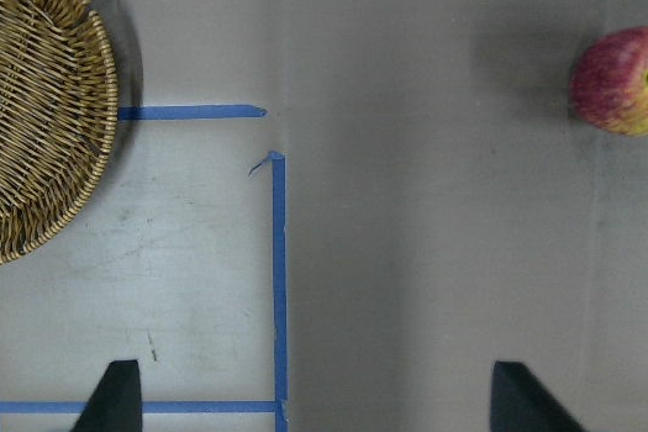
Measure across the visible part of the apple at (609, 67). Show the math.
Actual size ≈ 6.4 cm
Opposite edges: (609, 33), (609, 130)
Apparent size = 130 - 33 = 97 px
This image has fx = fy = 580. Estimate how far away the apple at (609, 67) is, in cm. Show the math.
Distance = focal length * actual size / apparent size = 580 * 6.4 / 97 = 38.3 cm
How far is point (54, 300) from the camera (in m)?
0.45
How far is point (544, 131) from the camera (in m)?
0.42
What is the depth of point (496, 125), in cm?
42.4
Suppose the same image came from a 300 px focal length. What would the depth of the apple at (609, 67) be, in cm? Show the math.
Distance = focal length * actual size / apparent size = 300 * 6.4 / 97 = 19.8 cm
